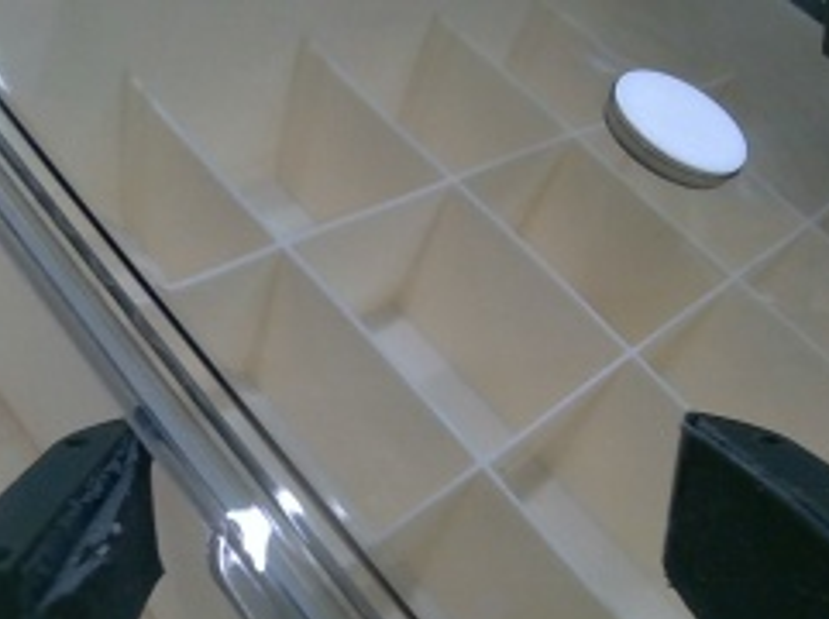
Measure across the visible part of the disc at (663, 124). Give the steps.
True size ≈ 3.4 cm
Edges: (609, 97), (741, 163)
Size in the image = √((741 − 609)² + (163 − 97)²) = 148 px
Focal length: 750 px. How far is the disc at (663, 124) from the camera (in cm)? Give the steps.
Depth = focal length × true size / size in the image = 750 × 3.4 / 148 = 17.2 cm
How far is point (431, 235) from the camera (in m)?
0.202
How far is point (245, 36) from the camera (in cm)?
19.4
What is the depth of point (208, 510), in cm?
8.7
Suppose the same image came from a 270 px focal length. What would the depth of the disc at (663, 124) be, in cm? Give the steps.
Depth = focal length × true size / size in the image = 270 × 3.4 / 148 = 6.2 cm
